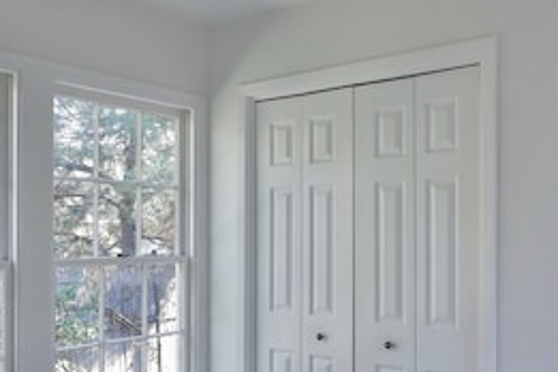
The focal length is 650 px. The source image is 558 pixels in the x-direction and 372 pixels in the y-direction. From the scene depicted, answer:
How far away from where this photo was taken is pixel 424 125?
282 centimetres

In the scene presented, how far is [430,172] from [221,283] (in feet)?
4.39

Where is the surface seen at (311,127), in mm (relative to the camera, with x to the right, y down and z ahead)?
(163, -282, 3238)

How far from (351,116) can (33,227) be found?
1494 mm

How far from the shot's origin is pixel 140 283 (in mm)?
3321

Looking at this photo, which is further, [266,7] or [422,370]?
[266,7]

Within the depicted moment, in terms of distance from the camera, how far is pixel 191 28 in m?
3.60

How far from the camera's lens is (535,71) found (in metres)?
2.50

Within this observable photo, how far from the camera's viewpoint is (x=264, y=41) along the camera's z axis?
11.3ft

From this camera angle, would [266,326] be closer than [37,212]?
No

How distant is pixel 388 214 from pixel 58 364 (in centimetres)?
162

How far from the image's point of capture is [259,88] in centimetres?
341

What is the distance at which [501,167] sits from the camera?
8.38ft

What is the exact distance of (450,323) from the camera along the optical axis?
8.85ft

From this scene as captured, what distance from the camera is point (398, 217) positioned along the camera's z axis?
288 cm

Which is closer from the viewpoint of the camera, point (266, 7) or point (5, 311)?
point (5, 311)

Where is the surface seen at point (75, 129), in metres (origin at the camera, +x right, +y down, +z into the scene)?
(-0.94, -0.25, 3.10)

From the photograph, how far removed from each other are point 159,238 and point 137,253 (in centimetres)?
16

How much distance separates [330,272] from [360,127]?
71cm

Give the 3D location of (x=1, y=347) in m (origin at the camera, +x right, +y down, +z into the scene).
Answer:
(-1.16, 0.68, 2.74)

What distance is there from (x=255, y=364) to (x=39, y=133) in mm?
1563
